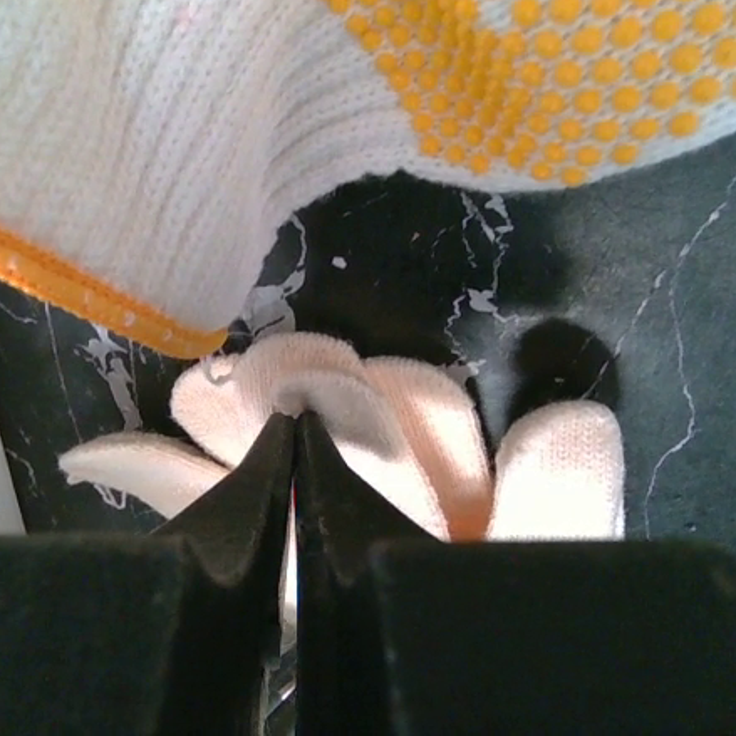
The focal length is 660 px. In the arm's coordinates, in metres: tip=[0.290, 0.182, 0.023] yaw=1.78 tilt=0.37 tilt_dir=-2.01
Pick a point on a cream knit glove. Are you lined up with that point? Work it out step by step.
Cream knit glove: at (93, 114)
Where the gripper would land: (308, 402)
Offset right in the image ≈ -0.019 m
Offset up in the image ≈ 0.077 m
Image right, in the arm's axes = (cos(yaw), sin(yaw)) = (cos(1.78), sin(1.78)) = (-0.208, 0.978)
Image up, in the arm's axes = (-sin(yaw), cos(yaw)) = (-0.978, -0.208)
Move = offset right × image right + offset up × image up = -0.019 × (-0.208, 0.978) + 0.077 × (-0.978, -0.208) = (-0.071, -0.035) m
Goal = tip + move = (0.290, 0.182) + (-0.071, -0.035) = (0.219, 0.147) m
Distance to move = √((-0.071)² + (-0.035)²) = 0.079 m
Lined up (within 0.02 m)? 0.079 ≥ 0.02, so no
